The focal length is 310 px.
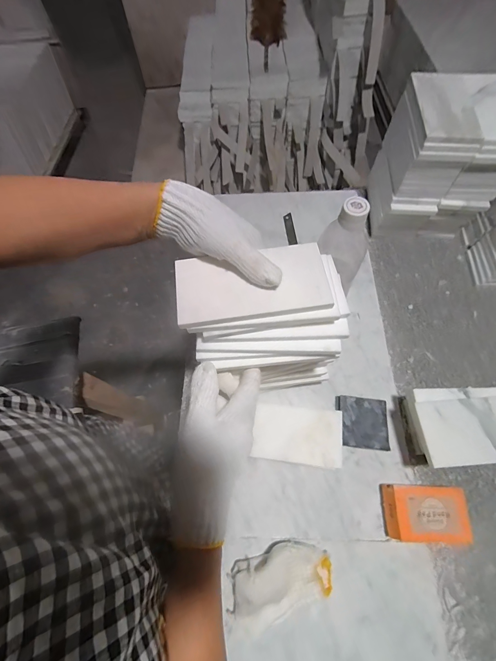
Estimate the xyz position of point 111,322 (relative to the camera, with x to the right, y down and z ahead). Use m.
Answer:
(-0.655, -0.040, 1.472)

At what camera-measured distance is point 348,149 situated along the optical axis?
1418 millimetres

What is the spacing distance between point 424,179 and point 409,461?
423 millimetres

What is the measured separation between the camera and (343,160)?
1433 mm

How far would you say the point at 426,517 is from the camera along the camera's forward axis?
1.210 feet

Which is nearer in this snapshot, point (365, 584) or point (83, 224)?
point (83, 224)

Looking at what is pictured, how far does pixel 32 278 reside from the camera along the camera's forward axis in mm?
1602

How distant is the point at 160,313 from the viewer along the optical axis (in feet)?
4.91

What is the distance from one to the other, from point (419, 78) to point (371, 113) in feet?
2.97

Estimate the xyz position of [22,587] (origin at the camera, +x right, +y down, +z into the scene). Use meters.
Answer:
(-0.092, 0.104, 0.125)

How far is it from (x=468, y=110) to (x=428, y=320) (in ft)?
1.02

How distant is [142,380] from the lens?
1338 mm

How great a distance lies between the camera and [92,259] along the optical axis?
5.344 feet

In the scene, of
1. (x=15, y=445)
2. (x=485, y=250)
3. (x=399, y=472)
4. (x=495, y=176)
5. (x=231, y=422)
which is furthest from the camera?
(x=485, y=250)

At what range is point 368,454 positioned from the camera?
430mm

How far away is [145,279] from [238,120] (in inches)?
33.16

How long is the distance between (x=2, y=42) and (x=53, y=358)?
2.12 metres

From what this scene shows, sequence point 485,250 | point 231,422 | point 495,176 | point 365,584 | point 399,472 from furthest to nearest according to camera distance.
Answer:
point 485,250 > point 495,176 > point 399,472 > point 365,584 > point 231,422

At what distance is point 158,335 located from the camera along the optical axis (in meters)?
1.43

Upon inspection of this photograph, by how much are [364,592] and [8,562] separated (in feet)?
1.32

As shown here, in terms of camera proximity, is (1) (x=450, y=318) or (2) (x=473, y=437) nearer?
(2) (x=473, y=437)

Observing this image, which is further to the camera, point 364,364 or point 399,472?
point 364,364

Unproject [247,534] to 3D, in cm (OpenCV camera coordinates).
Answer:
(-0.1, 26.2, 39.6)
